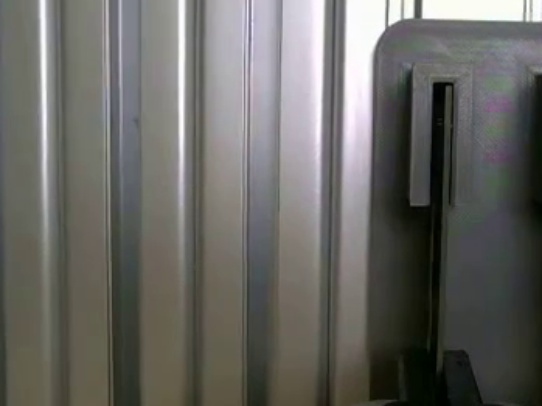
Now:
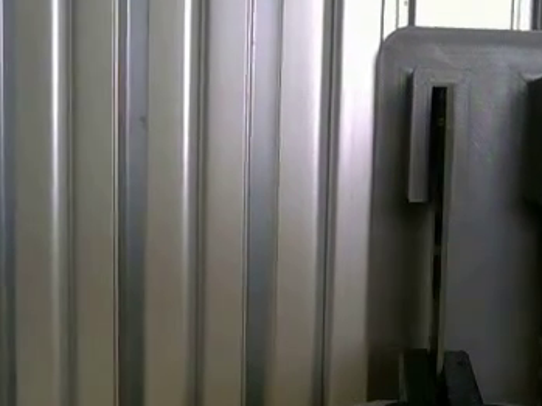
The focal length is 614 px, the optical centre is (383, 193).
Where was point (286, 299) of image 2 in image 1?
[286, 304]
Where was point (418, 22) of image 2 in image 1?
[424, 14]
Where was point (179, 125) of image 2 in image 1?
[174, 123]
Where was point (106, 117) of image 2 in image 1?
[98, 115]
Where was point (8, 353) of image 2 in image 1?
[0, 360]
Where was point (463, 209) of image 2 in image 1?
[470, 210]
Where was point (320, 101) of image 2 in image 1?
[320, 98]
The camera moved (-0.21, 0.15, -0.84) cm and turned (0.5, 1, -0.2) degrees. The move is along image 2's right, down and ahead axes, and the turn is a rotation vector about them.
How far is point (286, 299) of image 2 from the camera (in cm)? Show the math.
Match in image 1: (286, 304)
Lens distortion: small
With the camera's turn undone = (286, 304) rotated by (-0.5, -1, 0.2) degrees = (274, 310)
Parallax in x = 274 − 286 = -12 px
Pixels from centre = 274 − 383 = -109 px
Depth = (focal length × move right − pixels from centre × move ahead) / parallax = (614 × (-0.21) − (-109) × (-0.84)) / (-12) = (-128.94 − 91.56) / (-12) = -220.5 / (-12) = 18.4 cm
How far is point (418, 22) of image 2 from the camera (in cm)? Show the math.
Match in image 1: (424, 14)
Lens distortion: small
With the camera's turn undone = (424, 14) rotated by (-0.5, -1, 0.2) degrees = (414, 20)
Parallax in x = 414 − 418 = -4 px, too small to triangulate
Depth by eye ≈ 18.4 cm
